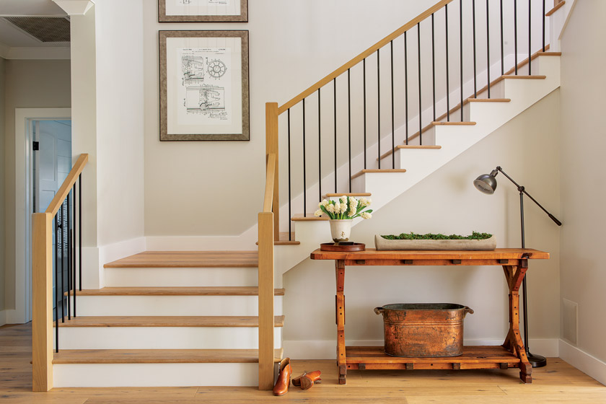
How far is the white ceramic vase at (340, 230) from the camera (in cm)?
313.3
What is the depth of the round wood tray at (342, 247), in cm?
308.8
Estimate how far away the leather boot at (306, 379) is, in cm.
293.0
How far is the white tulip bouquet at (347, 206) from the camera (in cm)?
316.6
